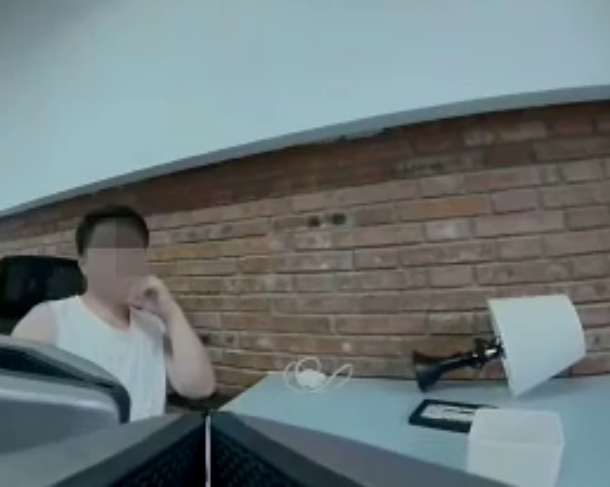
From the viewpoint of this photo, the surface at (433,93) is 33 inches away.
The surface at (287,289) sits 41 inches from the camera.
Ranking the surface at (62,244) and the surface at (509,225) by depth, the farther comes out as the surface at (62,244).
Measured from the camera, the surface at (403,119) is 35 inches away.
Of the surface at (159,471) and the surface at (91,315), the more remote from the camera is the surface at (91,315).
